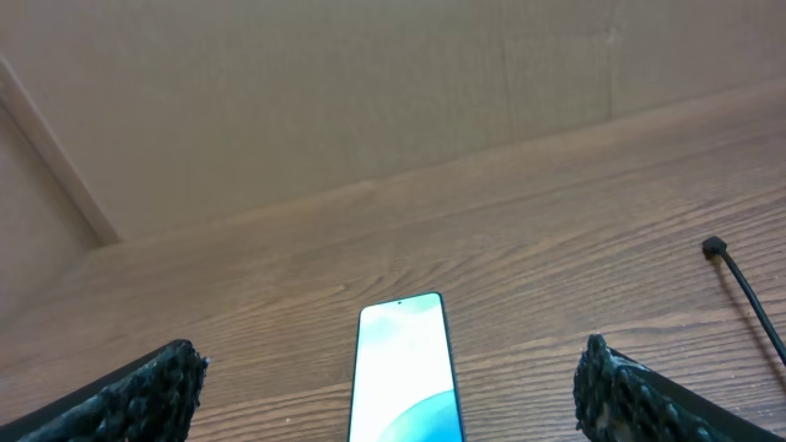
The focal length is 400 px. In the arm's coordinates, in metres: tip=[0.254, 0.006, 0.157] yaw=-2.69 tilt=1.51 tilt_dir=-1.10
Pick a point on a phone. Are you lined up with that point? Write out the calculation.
Phone: at (405, 387)
Where the gripper would land, going straight down: below the picture
Error right in the picture ≈ -0.029 m
Error up in the picture ≈ 0.116 m
Picture right, in the arm's axes = (cos(yaw), sin(yaw)) = (cos(-2.69), sin(-2.69)) = (-0.900, -0.436)
Picture up, in the arm's axes = (-sin(yaw), cos(yaw)) = (0.436, -0.900)
Move = error right * picture right + error up * picture up = -0.029 * (-0.900, -0.436) + 0.116 * (0.436, -0.900) = (0.077, -0.092) m
Goal = tip + move = (0.254, 0.006) + (0.077, -0.092) = (0.331, -0.086) m
Distance to move = sqrt(0.077^2 + (-0.092)^2) = 0.120 m
Lined up (within 0.02 m)? 0.120 >= 0.02, so no
